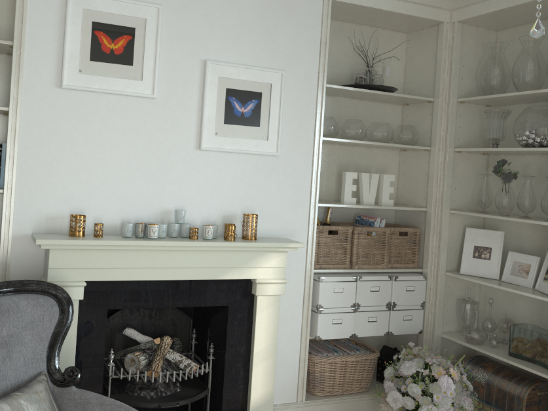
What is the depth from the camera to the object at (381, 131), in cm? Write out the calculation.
Edge pixels: (367, 132), (393, 132)
Actual span across the line of sight: about 17.9 cm
Span in the image = 393 - 367 = 26 px
Focal length: about 580 px
Depth = focal length * actual span / span in the image = 580 * 17.9 / 26 = 399.3 cm
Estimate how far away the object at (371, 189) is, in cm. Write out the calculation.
Edge pixels: (341, 188), (394, 191)
Actual span across the line of sight: about 35.0 cm
Span in the image = sqrt((394 - 341)^2 + (191 - 188)^2) = 53 px
Depth = focal length * actual span / span in the image = 580 * 35.0 / 53 = 383.0 cm
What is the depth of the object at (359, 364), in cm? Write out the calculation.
Edge pixels: (357, 339), (354, 391)
Actual span across the line of sight: about 34.5 cm
Span in the image = sqrt((357 - 354)^2 + (391 - 339)^2) = 52 px
Depth = focal length * actual span / span in the image = 580 * 34.5 / 52 = 384.8 cm
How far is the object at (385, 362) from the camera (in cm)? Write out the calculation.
Edge pixels: (396, 347), (376, 380)
Actual span across the line of sight: about 25.8 cm
Span in the image = sqrt((396 - 376)^2 + (380 - 347)^2) = 39 px
Depth = focal length * actual span / span in the image = 580 * 25.8 / 39 = 383.7 cm
